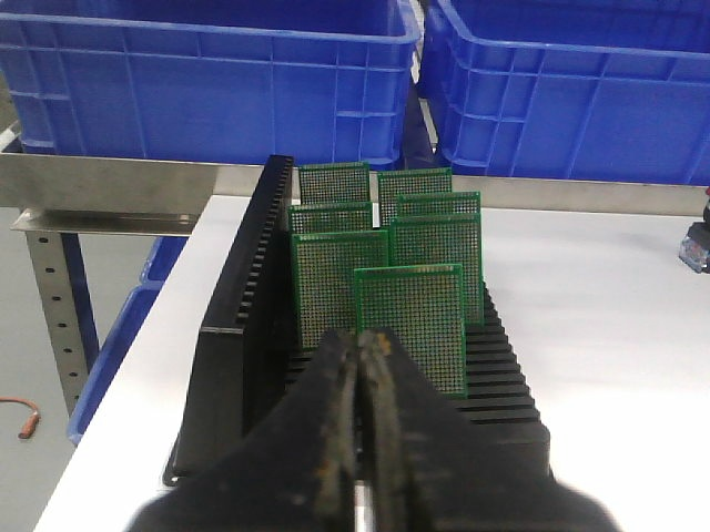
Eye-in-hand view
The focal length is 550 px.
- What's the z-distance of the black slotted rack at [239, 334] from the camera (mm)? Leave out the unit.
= 253
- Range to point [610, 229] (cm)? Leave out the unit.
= 56.9
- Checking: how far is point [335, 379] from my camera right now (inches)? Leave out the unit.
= 3.5
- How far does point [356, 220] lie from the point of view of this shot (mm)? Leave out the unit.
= 377
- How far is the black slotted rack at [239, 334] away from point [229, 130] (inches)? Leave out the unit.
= 13.7
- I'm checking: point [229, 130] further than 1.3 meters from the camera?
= no
